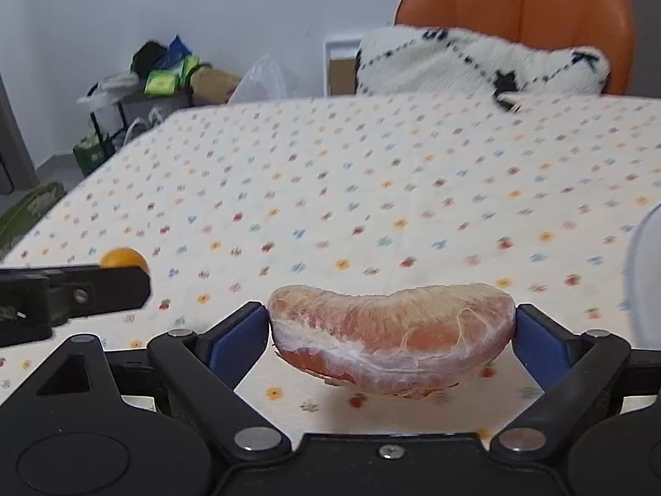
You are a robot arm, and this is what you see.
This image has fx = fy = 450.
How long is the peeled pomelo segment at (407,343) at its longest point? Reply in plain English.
The overall length of the peeled pomelo segment at (407,343) works out to 69 mm.

